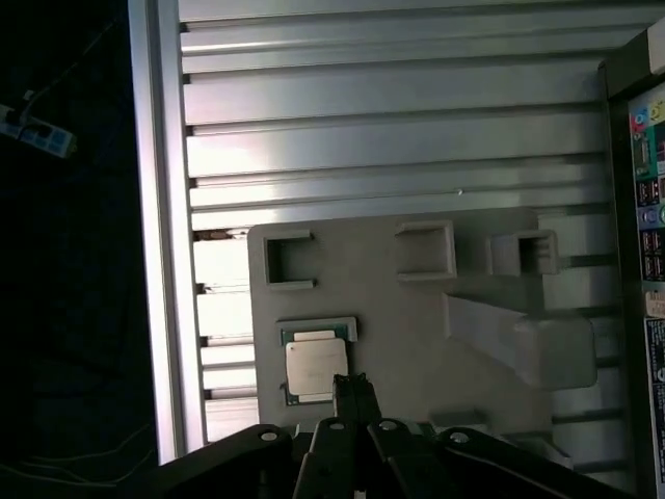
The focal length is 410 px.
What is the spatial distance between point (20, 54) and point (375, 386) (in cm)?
139.7

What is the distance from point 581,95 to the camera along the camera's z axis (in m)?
0.314

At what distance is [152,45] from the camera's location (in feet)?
1.018

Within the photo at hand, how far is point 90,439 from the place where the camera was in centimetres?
113.4

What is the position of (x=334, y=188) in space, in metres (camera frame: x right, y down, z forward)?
(0.003, -0.052, 0.311)

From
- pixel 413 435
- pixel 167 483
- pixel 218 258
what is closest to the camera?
pixel 167 483

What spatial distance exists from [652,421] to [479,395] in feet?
0.408

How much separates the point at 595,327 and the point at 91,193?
1.214 m

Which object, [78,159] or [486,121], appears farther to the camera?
[78,159]

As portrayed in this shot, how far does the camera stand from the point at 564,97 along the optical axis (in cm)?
31.4

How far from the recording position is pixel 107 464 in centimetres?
113.6

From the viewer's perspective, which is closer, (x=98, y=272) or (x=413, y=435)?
(x=413, y=435)

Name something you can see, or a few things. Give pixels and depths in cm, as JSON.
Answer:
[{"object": "grey fixture", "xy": [416, 313], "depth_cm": 30.5}, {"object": "ribbed bench", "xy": [364, 125], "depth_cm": 31.2}, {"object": "cpu", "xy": [314, 366], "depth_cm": 28.8}]

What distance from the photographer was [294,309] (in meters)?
0.303

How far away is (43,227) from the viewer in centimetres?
112.7

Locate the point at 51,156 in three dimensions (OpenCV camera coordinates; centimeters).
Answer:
(-77.7, -28.1, 113.4)

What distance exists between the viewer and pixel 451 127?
0.313 meters

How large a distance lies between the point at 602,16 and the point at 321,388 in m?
0.353
